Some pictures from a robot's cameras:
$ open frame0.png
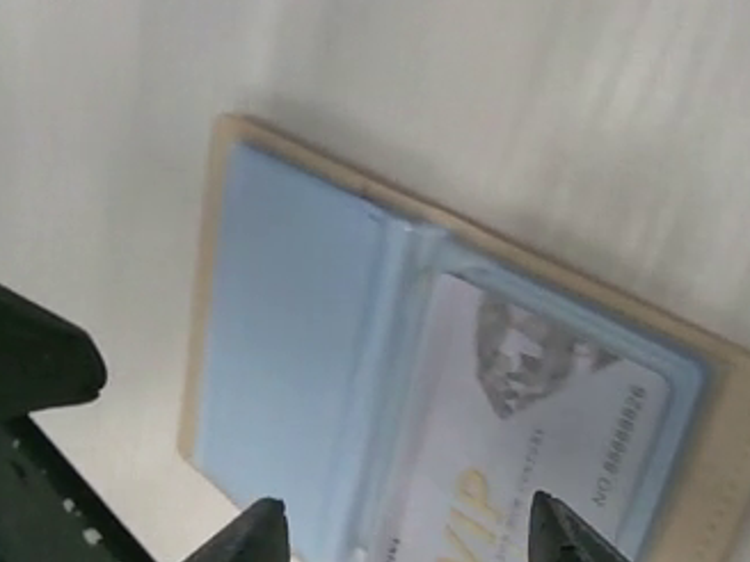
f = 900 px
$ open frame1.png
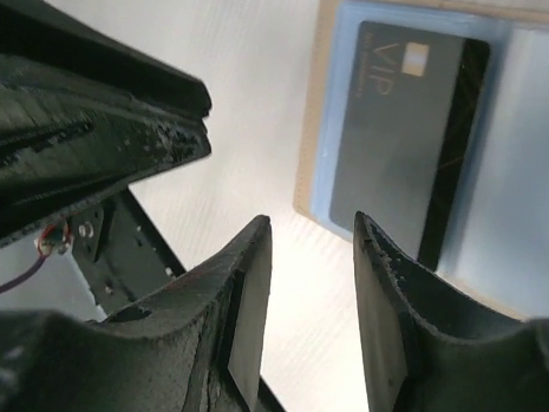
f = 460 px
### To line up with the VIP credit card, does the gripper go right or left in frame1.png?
right

